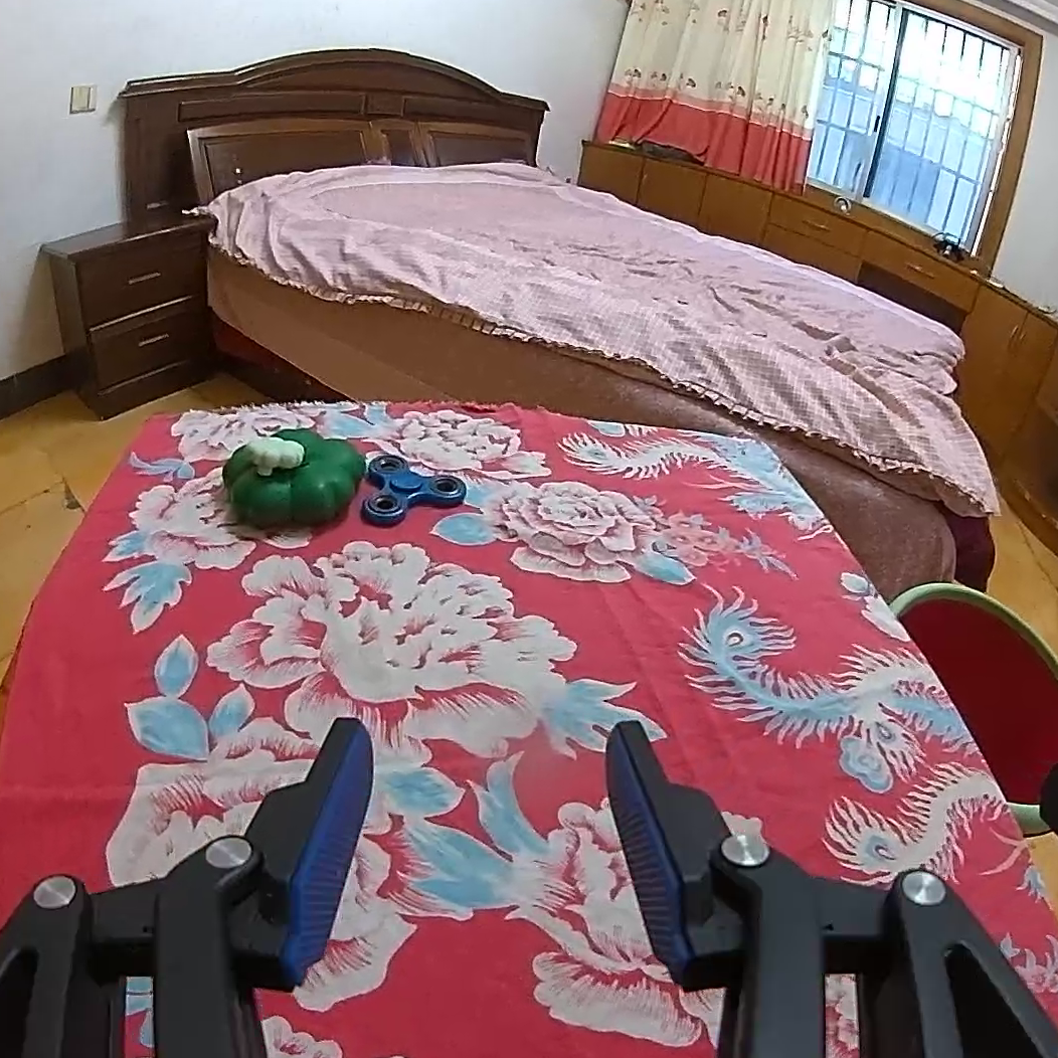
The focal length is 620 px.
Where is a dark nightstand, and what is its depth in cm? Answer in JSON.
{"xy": [132, 289], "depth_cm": 133.3}
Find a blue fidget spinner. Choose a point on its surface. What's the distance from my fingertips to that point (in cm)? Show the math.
Where the fingertips would meet: pixel (495, 737), depth ≈ 13.1 cm
Blue fidget spinner: pixel (400, 489), depth ≈ 40.1 cm
Forward = object depth − fingertip depth = 40.1 − 13.1 = 27.0 cm
Right of the fingertips ≈ -6.3 cm
Down from the fingertips ≈ -9.2 cm
Distance = √(forward² + right² + down²) = √(27.0² + (-6.3)² + (-9.2)²) = 29.2 cm
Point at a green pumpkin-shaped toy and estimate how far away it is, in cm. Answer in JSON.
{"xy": [283, 480], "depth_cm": 36.3}
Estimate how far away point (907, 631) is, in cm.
45.6
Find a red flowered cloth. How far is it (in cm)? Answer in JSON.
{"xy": [484, 1047], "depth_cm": 17.3}
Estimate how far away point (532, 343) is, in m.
0.988
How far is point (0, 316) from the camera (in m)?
1.278
